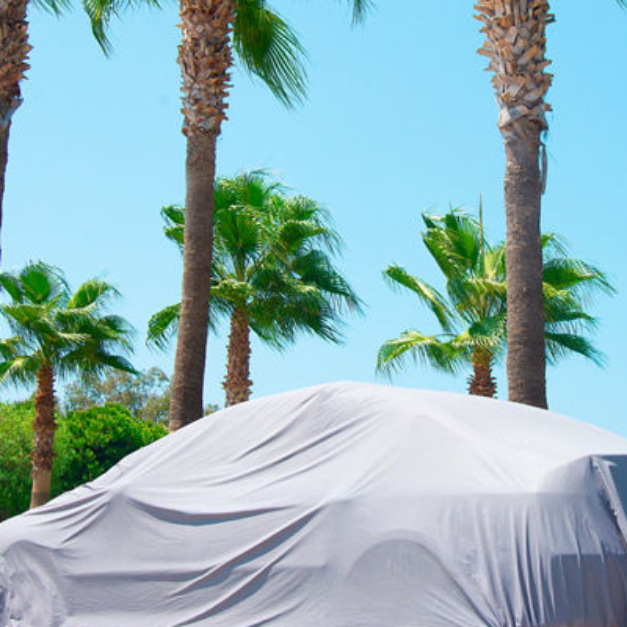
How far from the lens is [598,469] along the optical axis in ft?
20.1

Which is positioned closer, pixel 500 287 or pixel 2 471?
pixel 500 287

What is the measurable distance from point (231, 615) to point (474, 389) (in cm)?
2370

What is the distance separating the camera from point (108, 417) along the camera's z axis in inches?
1912

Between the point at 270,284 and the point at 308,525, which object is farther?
the point at 270,284

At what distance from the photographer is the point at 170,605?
23.7 ft

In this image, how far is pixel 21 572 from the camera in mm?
8091

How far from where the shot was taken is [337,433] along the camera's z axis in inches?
282

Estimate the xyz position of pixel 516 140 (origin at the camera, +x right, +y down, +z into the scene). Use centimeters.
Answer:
(217, -185, 1351)

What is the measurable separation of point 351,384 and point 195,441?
1.10 meters

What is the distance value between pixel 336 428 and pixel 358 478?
1.84 ft

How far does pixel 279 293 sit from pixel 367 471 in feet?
75.5

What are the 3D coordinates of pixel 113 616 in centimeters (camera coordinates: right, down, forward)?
(-114, 173, 749)

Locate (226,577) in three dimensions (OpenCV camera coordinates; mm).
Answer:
(-462, 1412, 6985)

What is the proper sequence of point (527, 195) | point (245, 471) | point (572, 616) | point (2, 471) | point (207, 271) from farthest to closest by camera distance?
point (2, 471) → point (207, 271) → point (527, 195) → point (245, 471) → point (572, 616)

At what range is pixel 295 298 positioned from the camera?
2959cm

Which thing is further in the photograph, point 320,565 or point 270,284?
point 270,284

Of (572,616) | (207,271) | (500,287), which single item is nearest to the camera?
(572,616)

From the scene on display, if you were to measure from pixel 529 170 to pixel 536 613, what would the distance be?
8149mm

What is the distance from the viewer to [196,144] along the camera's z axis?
685 inches

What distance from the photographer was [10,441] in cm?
4537

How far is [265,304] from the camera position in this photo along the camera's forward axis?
2973 centimetres

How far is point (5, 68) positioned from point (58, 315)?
15.7 meters
